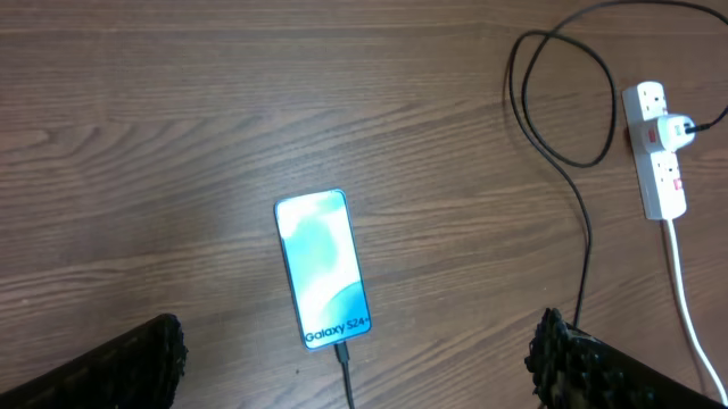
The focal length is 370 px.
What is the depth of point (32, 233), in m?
0.32
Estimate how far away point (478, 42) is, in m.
0.48
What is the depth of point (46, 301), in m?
0.32
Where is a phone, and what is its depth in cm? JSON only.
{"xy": [312, 215], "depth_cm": 38.9}
